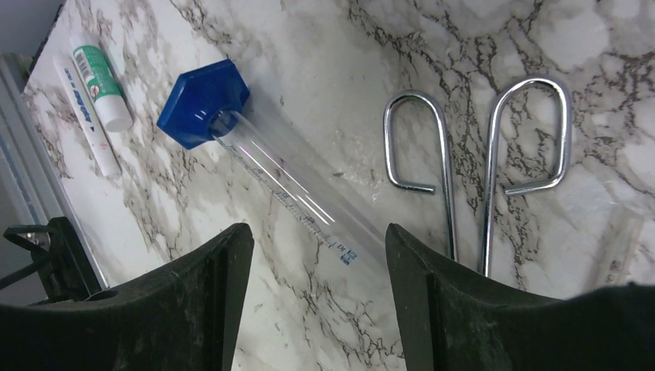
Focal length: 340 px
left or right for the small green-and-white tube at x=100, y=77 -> left
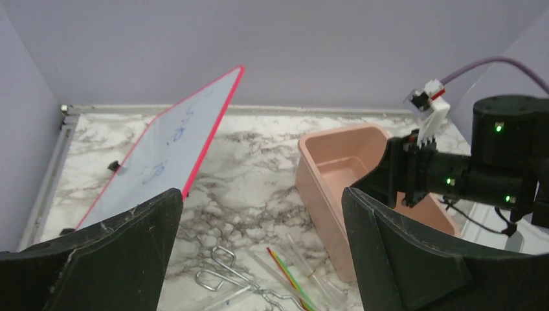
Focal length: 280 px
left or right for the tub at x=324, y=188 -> right
